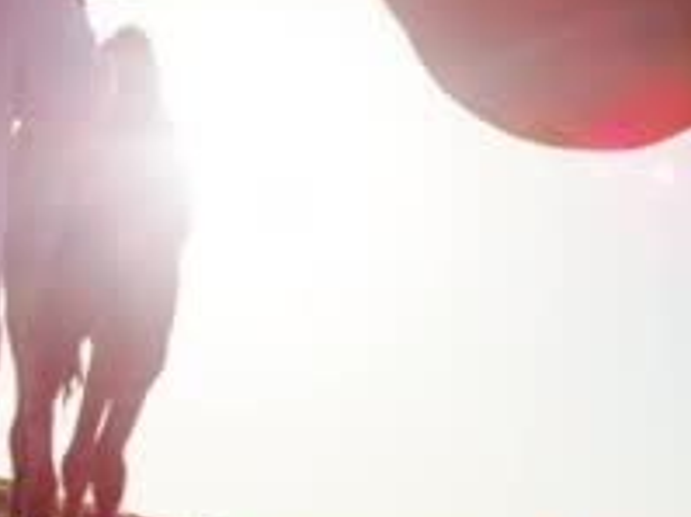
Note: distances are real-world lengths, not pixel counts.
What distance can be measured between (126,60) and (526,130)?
3.61 m

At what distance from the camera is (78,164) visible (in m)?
3.81

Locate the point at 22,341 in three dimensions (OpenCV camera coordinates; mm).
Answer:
(-1417, 362, 7561)

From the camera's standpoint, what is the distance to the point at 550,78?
14.9 feet

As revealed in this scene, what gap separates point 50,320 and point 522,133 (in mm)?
3389

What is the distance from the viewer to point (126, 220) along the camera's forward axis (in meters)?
7.48

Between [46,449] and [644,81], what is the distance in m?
3.89

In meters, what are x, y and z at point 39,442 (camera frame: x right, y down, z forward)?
(-1.32, 0.79, 7.47)

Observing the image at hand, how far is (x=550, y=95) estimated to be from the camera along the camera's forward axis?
452 cm

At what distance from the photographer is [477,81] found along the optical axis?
471 cm

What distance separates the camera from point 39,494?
24.4 ft

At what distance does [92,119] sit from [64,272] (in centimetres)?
389

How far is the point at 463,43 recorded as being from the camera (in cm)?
478

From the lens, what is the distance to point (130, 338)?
7.40 meters

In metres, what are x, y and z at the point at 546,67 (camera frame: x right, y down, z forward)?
(0.54, -0.51, 4.54)

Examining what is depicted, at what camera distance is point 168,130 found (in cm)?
796
